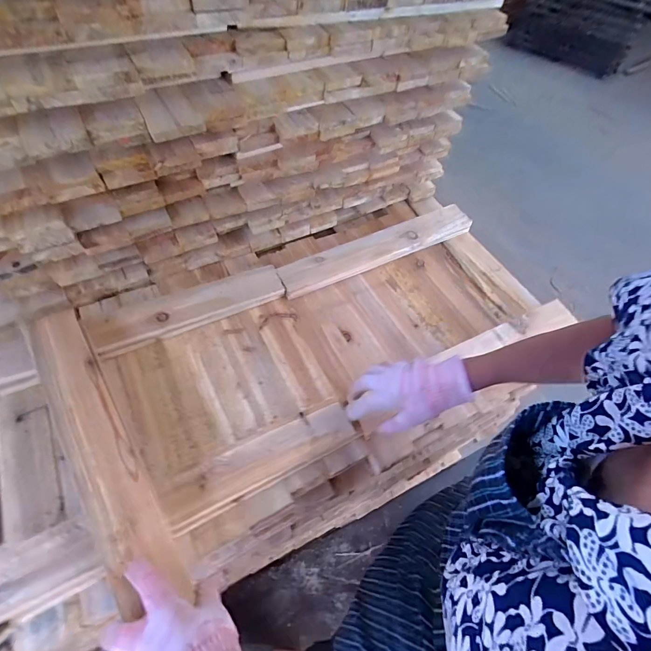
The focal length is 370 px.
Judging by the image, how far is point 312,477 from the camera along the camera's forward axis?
0.579 m

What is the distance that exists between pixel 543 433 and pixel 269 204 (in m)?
0.600

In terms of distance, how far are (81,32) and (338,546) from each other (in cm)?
130.3

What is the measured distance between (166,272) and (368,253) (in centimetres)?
42.0

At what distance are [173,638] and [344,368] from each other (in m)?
0.437

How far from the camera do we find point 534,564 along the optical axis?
257mm

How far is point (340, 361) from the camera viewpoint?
0.699 metres

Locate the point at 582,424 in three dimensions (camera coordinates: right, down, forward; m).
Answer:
(0.202, 0.077, 0.291)

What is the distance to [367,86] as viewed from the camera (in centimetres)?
63.1

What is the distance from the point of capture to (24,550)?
1.516 feet

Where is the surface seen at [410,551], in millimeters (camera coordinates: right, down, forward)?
(142, 378, 618)

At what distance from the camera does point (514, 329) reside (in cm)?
72.6

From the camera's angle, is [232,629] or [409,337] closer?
[232,629]

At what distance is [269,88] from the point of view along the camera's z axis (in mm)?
583

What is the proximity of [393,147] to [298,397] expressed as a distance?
1.774 ft

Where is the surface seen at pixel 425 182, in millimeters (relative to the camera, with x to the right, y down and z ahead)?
(247, -353, 915)

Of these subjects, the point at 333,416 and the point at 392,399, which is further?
the point at 333,416

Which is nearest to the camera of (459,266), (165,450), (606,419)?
(606,419)

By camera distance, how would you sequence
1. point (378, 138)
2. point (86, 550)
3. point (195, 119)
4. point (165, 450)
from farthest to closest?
point (378, 138)
point (165, 450)
point (195, 119)
point (86, 550)

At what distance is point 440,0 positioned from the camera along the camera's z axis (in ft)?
1.941

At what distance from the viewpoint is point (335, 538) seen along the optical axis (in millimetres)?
1174

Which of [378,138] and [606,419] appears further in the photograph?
[378,138]

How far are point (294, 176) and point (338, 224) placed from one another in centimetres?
23.3
